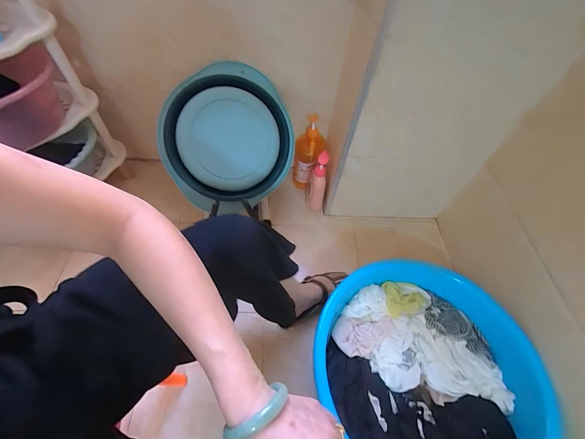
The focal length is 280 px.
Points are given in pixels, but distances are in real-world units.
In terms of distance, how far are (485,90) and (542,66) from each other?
98mm

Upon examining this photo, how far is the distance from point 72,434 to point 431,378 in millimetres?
666

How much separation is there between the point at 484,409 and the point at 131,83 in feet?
4.224

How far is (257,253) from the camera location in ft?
1.409

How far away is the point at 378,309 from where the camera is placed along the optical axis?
715 mm

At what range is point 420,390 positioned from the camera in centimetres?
62.7

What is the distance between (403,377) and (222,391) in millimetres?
544

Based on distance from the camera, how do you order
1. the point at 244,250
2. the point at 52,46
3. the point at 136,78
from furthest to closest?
the point at 136,78 > the point at 52,46 > the point at 244,250

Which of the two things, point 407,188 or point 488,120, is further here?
point 407,188

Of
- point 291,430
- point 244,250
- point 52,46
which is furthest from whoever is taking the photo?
point 52,46

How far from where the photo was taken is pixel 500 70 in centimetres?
58.2

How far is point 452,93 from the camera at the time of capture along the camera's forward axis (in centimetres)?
63.0

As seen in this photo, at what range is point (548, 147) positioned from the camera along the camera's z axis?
679 mm

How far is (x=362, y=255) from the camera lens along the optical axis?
3.062ft

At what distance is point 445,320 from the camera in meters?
0.724

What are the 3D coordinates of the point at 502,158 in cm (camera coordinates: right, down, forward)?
(57.9, -16.8, 76.4)

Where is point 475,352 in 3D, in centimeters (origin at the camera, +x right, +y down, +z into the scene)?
(45.2, 32.8, 68.5)

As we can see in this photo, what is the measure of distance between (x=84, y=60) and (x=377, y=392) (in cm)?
114.1

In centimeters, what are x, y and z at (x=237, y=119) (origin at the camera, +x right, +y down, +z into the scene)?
(-15.6, -28.3, 78.8)

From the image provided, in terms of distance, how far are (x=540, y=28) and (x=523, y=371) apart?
71.2 cm

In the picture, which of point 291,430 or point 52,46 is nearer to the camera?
point 291,430

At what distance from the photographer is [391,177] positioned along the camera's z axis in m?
0.831
